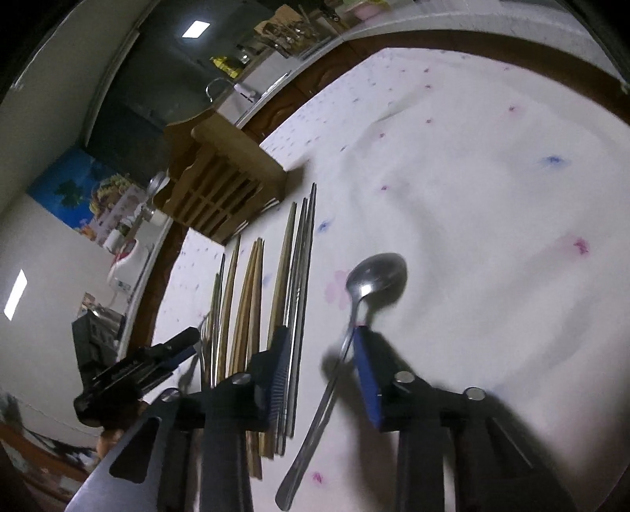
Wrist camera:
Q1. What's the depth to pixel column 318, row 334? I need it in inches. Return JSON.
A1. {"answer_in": 6.0}

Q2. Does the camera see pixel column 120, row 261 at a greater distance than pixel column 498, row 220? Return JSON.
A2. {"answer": true}

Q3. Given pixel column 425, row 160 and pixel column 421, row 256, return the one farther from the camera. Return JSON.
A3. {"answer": "pixel column 425, row 160"}

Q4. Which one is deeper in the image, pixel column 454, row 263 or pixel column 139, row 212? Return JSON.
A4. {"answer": "pixel column 139, row 212"}

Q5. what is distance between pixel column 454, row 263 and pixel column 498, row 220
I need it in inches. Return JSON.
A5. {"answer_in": 1.4}

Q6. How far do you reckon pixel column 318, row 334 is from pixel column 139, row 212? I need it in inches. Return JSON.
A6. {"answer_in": 88.5}

